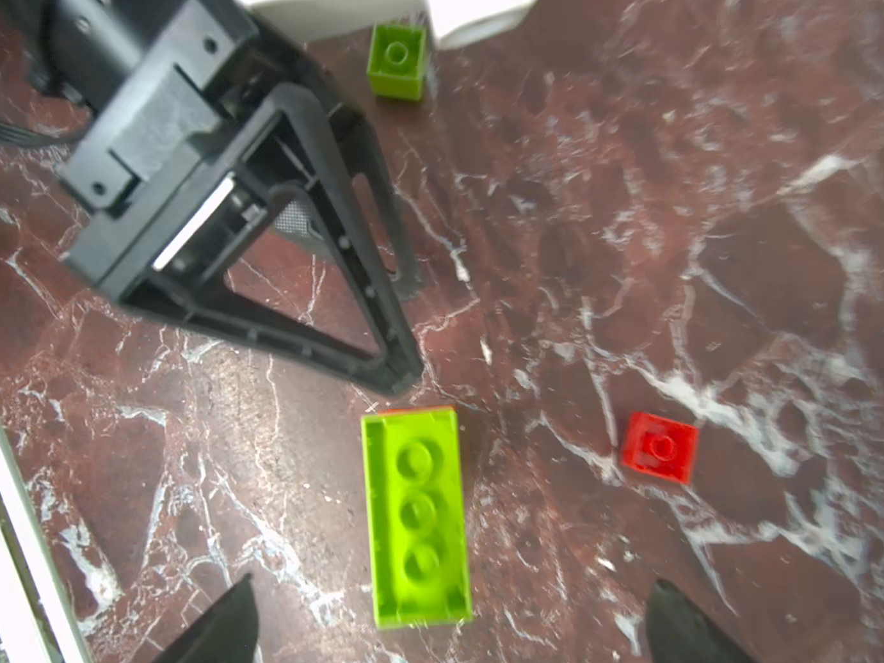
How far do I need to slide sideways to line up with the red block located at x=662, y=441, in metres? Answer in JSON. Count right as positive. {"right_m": 0.123}
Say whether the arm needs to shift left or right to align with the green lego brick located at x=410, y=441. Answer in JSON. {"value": "left"}
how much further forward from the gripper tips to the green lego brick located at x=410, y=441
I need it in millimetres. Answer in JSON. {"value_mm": 56}
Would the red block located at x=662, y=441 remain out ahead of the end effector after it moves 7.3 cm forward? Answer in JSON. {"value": true}
